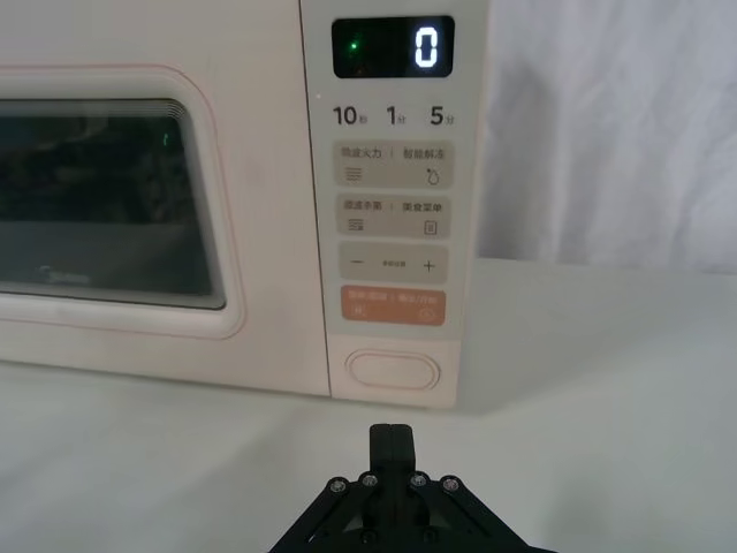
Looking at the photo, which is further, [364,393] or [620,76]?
[620,76]

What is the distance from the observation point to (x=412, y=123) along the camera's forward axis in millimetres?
208

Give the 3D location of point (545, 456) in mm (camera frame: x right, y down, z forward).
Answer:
(107, 107, 271)

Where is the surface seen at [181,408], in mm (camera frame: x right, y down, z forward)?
(-127, 88, 308)

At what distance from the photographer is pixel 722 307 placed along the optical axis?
41.1cm

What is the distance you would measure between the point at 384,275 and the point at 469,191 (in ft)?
0.21

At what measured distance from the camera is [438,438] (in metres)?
0.28

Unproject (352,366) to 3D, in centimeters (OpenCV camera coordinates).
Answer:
(-0.9, 5.4, 28.2)

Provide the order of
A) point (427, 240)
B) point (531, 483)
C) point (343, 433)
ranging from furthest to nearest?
point (343, 433) > point (531, 483) > point (427, 240)

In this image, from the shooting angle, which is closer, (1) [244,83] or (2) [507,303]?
(1) [244,83]

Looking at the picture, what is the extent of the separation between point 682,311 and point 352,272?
1.089ft

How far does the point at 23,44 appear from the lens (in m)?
0.22

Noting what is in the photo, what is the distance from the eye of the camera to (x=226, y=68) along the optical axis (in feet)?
0.69

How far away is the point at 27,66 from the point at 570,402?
0.37 meters

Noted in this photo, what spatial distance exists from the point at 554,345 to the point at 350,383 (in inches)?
7.07

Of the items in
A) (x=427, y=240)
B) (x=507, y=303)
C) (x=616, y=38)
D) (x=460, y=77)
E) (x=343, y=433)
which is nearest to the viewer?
(x=460, y=77)

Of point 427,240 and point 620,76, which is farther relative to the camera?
point 620,76

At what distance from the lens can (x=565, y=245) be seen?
561 millimetres

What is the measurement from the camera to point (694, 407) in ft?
1.00

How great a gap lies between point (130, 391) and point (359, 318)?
0.18 m

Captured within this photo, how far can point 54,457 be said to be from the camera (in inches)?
10.78

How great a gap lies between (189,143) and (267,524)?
0.667 feet

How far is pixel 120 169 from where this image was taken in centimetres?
25.2
